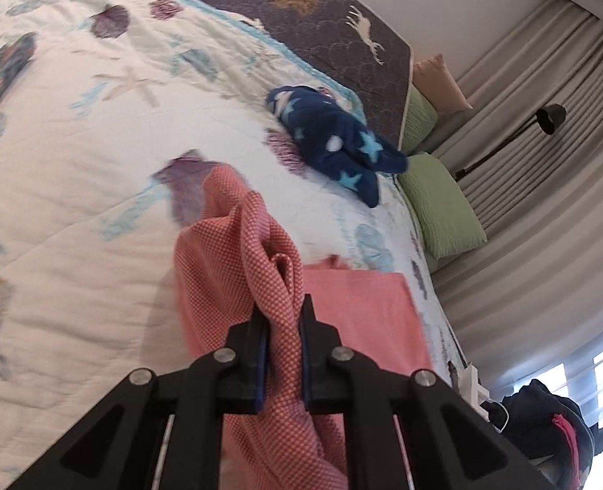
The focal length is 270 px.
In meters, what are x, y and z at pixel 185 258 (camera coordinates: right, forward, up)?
(-0.064, 0.141, -0.008)

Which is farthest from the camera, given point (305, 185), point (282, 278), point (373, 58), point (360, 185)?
point (373, 58)

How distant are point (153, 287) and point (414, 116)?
1.341 metres

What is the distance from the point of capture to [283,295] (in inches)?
4.06

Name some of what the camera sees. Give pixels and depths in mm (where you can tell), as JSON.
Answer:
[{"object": "pink garment", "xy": [267, 264], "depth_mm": 109}, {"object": "white sea-shell quilt", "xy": [50, 167]}, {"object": "navy star-print garment", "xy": [333, 141], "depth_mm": 384}]

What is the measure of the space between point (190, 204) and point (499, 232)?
1343 mm

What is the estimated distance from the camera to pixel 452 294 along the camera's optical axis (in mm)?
1201

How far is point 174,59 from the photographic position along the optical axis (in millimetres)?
432

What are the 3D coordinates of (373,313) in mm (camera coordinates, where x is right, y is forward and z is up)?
(85, 307, -81)

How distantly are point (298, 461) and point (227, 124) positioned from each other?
14.67 inches

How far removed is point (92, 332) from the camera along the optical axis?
12.5 centimetres

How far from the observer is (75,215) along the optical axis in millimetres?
151

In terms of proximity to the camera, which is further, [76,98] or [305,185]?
[305,185]

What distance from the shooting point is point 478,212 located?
112.2cm

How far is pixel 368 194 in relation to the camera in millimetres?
477

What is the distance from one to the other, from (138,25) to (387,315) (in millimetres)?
732

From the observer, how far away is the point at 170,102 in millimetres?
287

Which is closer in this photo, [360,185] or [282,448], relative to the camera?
[282,448]
